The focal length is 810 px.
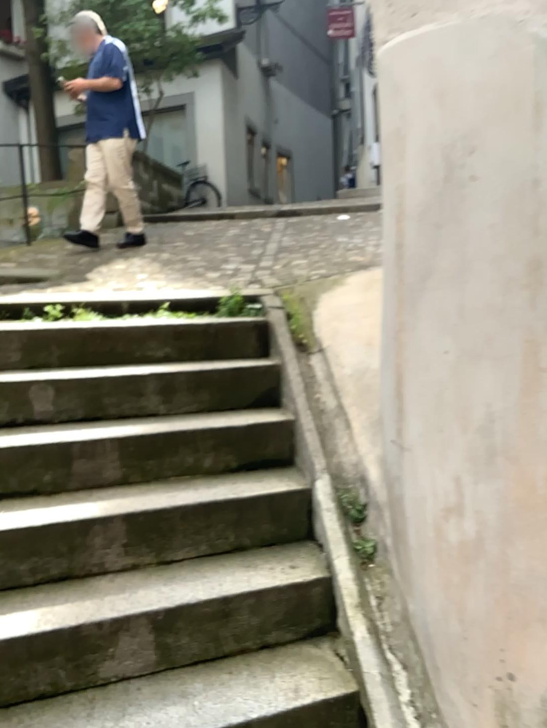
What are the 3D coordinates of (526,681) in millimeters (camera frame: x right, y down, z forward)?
(517, 649, 1633)

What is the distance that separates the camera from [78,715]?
1.88 meters

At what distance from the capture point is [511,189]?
1.71 m

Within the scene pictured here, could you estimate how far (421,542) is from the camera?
186cm

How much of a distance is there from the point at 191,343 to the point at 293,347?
0.44 meters

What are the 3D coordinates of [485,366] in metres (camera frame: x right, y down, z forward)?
(0.45, 0.00, 1.73)

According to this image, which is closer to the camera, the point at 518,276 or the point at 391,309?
the point at 518,276

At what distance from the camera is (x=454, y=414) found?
5.85ft

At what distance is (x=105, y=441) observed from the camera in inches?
109

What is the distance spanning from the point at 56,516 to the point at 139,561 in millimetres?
289

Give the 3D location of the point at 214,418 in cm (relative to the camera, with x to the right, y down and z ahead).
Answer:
(-22, 20, 297)

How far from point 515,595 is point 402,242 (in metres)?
0.82

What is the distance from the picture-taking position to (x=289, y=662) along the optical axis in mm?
2146

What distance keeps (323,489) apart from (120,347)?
1.24 meters

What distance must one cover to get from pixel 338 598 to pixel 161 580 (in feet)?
1.70

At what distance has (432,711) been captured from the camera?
195cm

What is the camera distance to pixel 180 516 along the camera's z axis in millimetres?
2505

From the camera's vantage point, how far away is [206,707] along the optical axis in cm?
192

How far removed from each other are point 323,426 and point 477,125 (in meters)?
1.41
